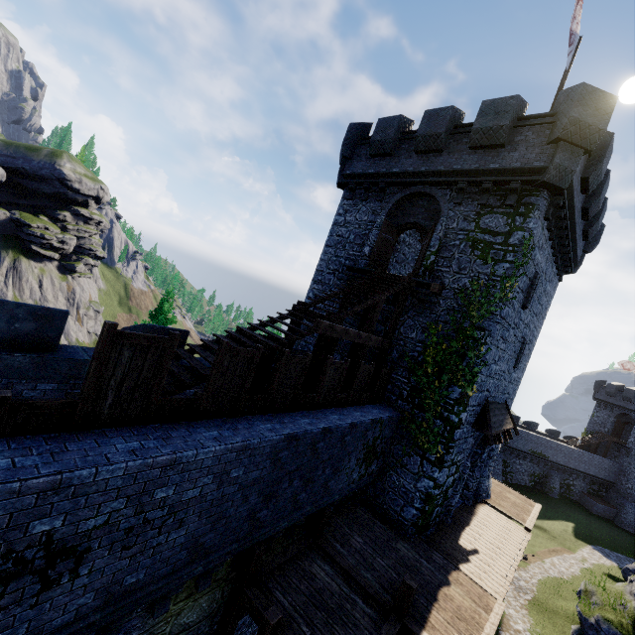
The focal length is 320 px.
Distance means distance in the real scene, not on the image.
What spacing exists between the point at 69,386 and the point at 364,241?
13278 mm

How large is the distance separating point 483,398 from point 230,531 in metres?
11.1

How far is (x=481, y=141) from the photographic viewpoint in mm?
12609

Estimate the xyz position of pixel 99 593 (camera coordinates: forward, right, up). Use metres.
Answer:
(4.73, -3.24, -4.12)

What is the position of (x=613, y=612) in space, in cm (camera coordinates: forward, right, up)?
(1590, 1483, -1478)

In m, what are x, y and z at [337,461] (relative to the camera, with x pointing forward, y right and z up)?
(9.72, 0.62, -4.42)

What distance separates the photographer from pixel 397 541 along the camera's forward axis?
37.4 ft

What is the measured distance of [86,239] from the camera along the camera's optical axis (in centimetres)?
7775

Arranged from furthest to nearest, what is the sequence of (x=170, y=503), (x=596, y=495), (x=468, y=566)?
(x=596, y=495), (x=468, y=566), (x=170, y=503)

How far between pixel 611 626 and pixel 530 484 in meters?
32.1

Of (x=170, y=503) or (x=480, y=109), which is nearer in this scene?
(x=170, y=503)

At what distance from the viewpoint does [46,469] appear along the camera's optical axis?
383 centimetres

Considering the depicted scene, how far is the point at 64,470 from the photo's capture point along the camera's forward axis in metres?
3.92

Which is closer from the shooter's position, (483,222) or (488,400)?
(483,222)

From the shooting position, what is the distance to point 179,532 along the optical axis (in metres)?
5.58

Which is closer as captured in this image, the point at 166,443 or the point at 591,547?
the point at 166,443

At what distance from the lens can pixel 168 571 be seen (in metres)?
5.66

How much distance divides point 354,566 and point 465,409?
255 inches

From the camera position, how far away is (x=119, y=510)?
4.57 m

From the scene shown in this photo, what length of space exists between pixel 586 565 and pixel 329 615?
3189 cm

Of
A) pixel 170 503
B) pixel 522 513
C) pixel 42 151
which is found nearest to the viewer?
pixel 170 503

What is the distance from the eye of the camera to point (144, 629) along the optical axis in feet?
20.8

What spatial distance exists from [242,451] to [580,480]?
55511 mm
